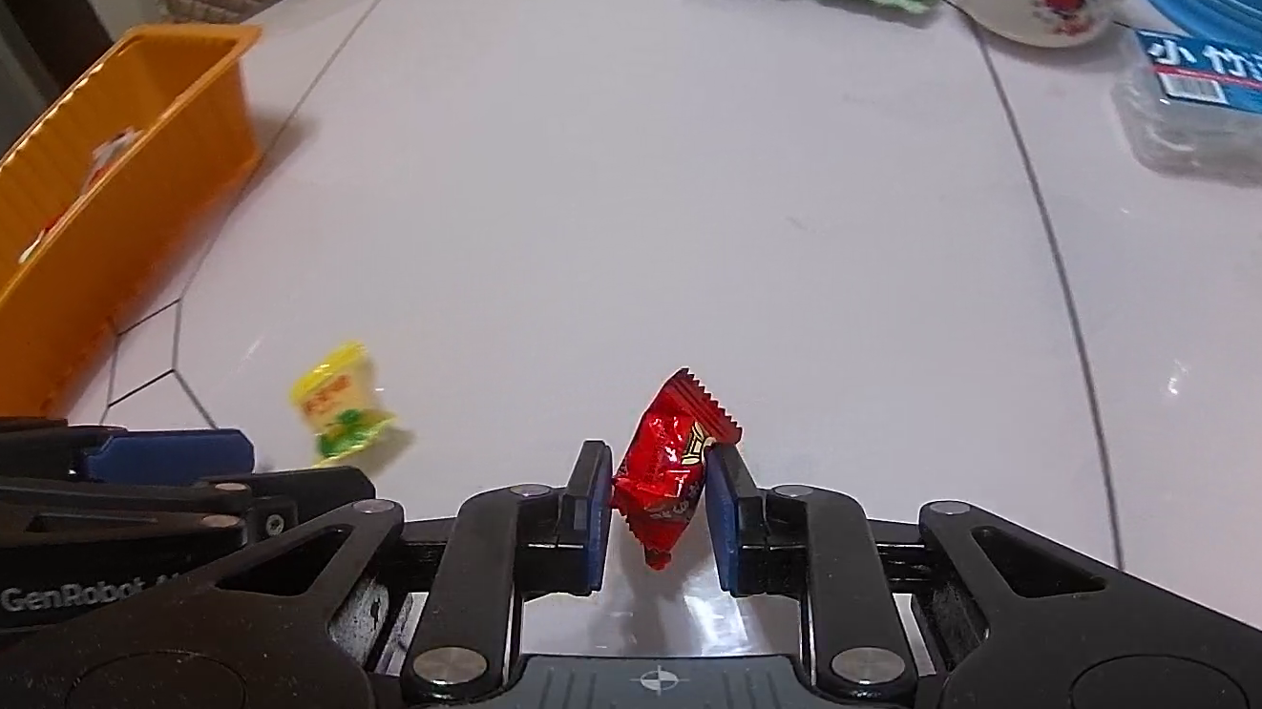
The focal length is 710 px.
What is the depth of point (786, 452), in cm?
18.8
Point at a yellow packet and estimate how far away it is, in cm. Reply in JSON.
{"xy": [333, 397], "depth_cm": 21.2}
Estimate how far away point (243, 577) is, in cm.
6.8
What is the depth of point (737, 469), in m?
0.119
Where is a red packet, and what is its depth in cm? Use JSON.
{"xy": [657, 488], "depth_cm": 13.8}
